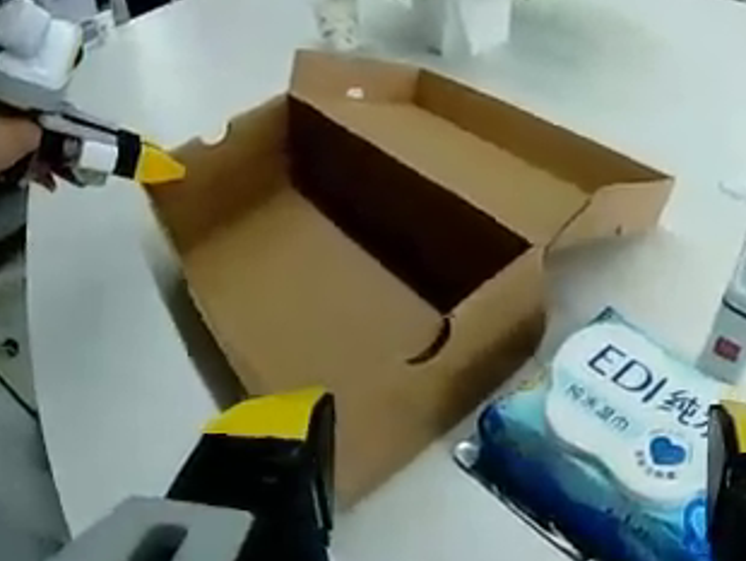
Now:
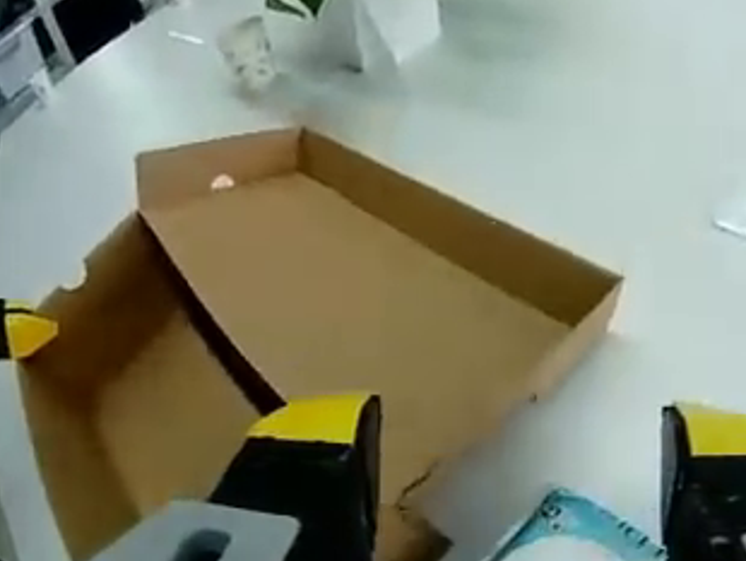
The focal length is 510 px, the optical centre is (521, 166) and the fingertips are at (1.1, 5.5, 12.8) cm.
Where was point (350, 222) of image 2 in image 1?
[458, 137]
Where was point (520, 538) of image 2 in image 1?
[585, 327]
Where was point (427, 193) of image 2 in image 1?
[525, 117]
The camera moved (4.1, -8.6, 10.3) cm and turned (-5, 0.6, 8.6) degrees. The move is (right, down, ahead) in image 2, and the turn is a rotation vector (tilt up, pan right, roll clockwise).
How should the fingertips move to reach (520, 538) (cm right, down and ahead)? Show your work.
Match in image 1: (585, 327)
Lens distortion: too large to triangulate
Depth ≈ 15.8 cm
Right of the camera ≈ 0.0 cm
Down from the camera ≈ 14.3 cm
Offset = (right, down, depth) - fingertips = (0.0, 14.3, 15.8) - (1.1, 5.5, 12.8) = (-1.1, 8.8, 3.0) cm
If I closed now, would that point be between the fingertips? no
